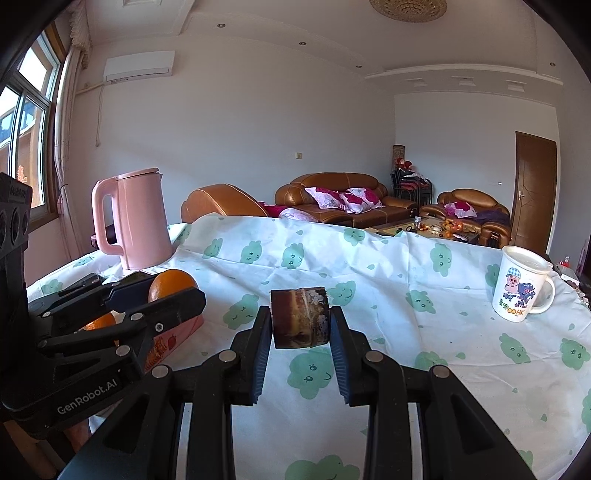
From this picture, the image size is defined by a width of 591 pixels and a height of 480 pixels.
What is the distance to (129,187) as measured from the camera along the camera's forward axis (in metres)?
0.359

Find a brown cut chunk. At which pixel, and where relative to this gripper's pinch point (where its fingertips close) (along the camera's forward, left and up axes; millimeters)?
[300, 318], offset (-20, 0, 5)

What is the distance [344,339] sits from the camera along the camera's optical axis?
0.291ft

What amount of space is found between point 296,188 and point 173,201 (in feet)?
4.705

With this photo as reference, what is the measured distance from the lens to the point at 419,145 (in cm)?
367.2

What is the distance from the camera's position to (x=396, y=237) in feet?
1.318

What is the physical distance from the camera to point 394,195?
3.931 m

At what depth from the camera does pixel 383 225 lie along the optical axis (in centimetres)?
259.2

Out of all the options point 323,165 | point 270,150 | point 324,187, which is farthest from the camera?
point 323,165

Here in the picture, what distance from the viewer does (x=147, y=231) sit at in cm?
41.2

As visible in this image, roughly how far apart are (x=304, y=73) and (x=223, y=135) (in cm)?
160.5

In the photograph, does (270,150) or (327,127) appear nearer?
(270,150)

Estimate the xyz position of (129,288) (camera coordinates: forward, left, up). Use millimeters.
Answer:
(122, 115, -23)

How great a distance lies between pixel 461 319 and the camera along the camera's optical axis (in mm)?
249

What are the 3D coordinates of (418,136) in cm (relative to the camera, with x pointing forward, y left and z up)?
(360.9, -239.9, 235.8)

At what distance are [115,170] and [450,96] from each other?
5301 millimetres

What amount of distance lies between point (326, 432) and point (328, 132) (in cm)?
354.8

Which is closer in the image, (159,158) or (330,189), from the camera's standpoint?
(159,158)

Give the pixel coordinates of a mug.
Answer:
(523, 283)
